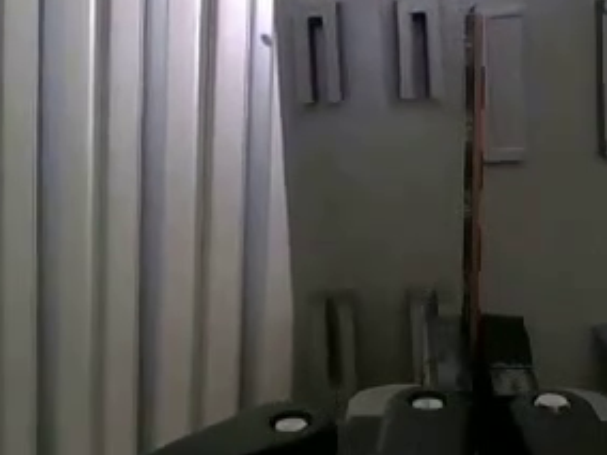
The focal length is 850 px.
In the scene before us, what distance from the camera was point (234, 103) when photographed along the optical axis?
324mm

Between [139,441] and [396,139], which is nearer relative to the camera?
[396,139]

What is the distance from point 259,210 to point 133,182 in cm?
4.9

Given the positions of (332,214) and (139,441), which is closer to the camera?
(332,214)

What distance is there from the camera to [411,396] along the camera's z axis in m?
0.125

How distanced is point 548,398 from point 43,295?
0.263m

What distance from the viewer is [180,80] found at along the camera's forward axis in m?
0.323

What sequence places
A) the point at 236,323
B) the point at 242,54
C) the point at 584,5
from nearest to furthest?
the point at 584,5 < the point at 242,54 < the point at 236,323

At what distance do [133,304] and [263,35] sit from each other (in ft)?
0.382

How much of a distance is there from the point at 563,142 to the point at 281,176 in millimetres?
108

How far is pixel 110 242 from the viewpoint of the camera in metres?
0.340

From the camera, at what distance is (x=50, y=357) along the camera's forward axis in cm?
35.3

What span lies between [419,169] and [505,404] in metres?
0.200

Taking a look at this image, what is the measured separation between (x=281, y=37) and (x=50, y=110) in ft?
0.306

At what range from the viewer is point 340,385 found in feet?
1.046

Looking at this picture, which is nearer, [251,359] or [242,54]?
[242,54]

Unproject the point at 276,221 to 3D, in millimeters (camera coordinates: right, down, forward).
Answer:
(-10, -3, 332)

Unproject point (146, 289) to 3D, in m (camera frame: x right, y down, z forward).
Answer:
(-0.060, 0.023, 0.343)

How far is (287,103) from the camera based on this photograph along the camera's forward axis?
31.5 cm

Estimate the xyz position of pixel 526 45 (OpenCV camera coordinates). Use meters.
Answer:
(0.083, -0.067, 0.302)

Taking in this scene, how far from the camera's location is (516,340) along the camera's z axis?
0.148 meters

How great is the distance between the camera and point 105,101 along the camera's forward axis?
0.328 metres

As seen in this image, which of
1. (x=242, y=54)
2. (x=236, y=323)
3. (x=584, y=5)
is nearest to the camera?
(x=584, y=5)
